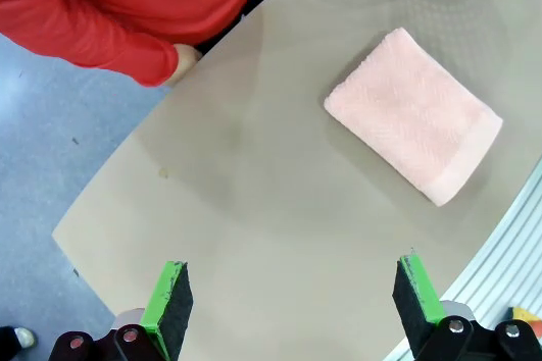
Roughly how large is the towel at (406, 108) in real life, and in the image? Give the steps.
Actual size ≈ 24.9 cm
Opposite edges: (359, 65), (474, 170)
Apparent size = sqrt((474 - 359)^2 + (170 - 65)^2) = 156 px
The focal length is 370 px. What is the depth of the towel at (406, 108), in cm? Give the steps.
Depth = focal length * actual size / apparent size = 370 * 24.9 / 156 = 59.1 cm
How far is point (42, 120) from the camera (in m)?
1.598
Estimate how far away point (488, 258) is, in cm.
71.9
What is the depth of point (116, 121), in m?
1.578
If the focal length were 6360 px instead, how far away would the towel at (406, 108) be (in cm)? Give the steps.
Depth = focal length * actual size / apparent size = 6360 * 24.9 / 156 = 1015.2 cm
